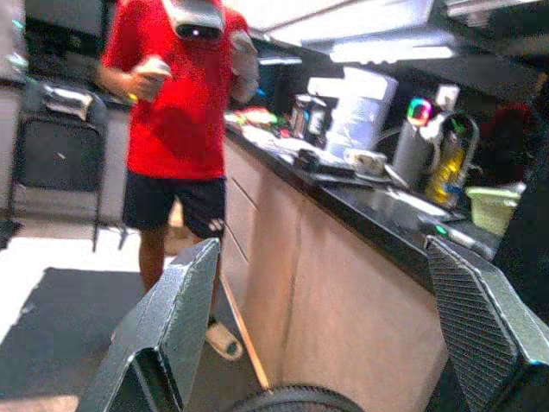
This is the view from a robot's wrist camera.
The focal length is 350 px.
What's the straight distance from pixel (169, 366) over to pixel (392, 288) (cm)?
~69.9 centimeters

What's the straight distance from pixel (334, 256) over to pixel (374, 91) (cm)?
~75.7 centimeters

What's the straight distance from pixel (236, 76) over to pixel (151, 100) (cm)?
~29.8 centimeters

